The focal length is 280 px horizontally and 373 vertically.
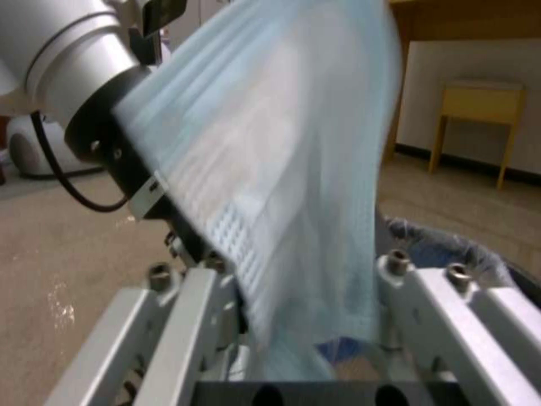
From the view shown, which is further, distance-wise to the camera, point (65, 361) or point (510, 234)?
point (510, 234)

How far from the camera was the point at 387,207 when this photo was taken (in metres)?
1.246

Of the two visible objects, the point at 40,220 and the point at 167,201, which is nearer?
the point at 167,201

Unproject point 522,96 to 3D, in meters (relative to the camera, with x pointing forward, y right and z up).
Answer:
(1.341, 1.230, 0.393)

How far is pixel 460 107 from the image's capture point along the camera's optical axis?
4.874 ft

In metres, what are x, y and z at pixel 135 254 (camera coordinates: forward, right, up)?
(0.912, -0.455, -0.128)

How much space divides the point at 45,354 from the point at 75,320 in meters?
0.086

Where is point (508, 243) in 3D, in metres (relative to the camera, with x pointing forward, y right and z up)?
(1.004, 0.872, -0.112)

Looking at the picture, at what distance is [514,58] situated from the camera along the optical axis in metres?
1.492

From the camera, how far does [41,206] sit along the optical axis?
1.232m

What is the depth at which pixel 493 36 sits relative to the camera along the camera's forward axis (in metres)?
1.463

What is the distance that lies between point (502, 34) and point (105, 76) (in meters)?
1.918

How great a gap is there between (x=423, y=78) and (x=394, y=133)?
31.2 cm

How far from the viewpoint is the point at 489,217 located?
1.169m

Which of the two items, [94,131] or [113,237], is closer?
[94,131]

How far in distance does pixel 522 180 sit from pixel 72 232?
2.209 metres

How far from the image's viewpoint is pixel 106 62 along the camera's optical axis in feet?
0.552

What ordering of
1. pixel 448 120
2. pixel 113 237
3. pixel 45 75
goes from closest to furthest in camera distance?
1. pixel 45 75
2. pixel 113 237
3. pixel 448 120

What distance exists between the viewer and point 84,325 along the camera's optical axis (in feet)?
2.161

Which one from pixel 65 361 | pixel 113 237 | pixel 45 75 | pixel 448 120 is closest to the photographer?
pixel 45 75

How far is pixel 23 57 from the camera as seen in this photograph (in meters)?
0.163

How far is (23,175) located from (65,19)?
1.937 metres

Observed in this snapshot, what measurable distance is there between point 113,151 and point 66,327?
665 millimetres
